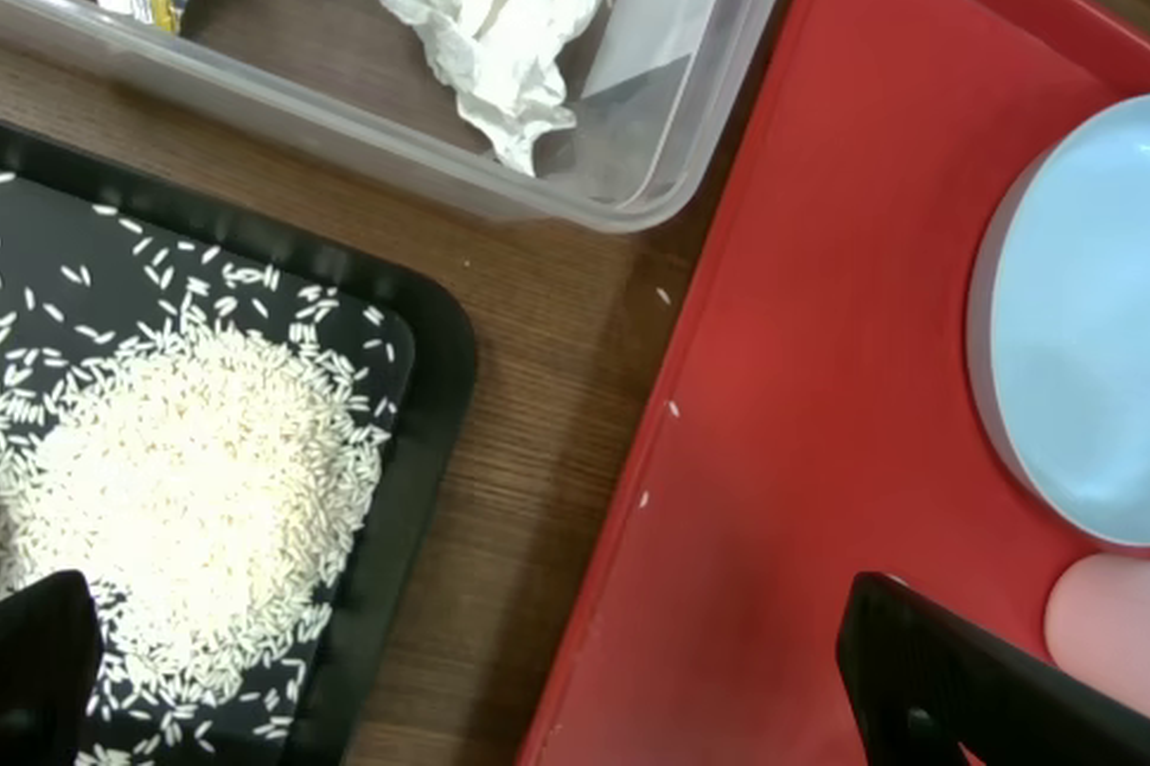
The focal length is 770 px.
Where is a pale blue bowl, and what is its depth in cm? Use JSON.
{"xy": [1103, 269], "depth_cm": 32.5}
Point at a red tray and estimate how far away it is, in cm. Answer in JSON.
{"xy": [819, 473], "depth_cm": 29.6}
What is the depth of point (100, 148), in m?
0.227
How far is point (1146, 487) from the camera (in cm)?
33.2
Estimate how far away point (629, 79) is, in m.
0.213
